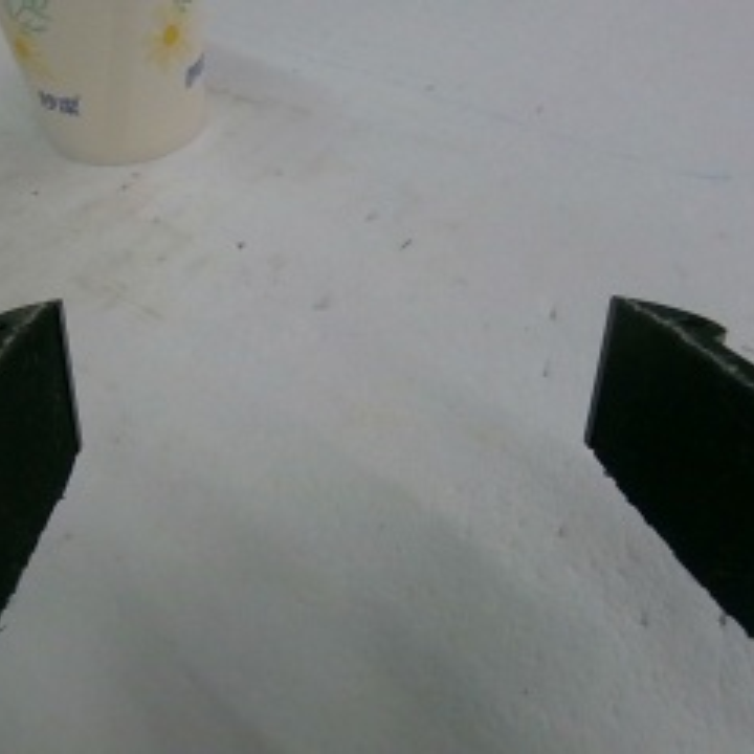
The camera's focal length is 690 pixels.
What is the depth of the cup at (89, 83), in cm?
20.0
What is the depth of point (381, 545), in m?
0.126
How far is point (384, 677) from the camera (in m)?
0.111
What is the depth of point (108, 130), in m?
0.204
